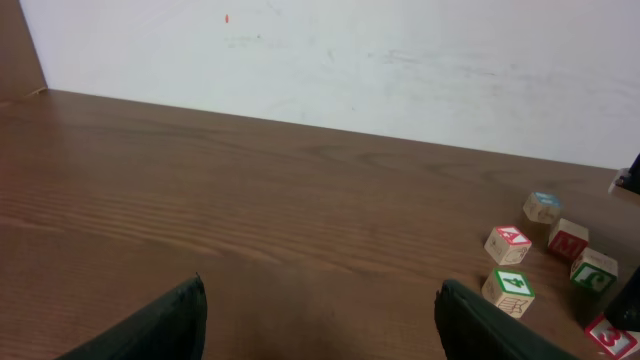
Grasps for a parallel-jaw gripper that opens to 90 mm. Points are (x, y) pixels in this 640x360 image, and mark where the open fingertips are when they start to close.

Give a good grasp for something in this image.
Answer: [[489, 228], [522, 278]]

